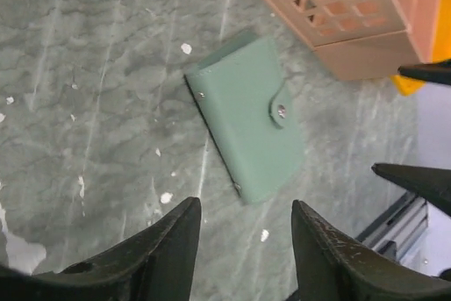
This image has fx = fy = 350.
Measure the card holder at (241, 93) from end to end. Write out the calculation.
Actual span ≈ 11.2 cm
Endpoints: (222, 45), (285, 182)
Span in the image = √((285 - 222)² + (182 - 45)²) = 151 px
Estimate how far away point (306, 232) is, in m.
0.112
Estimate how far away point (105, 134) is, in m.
0.182
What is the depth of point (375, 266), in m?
0.077
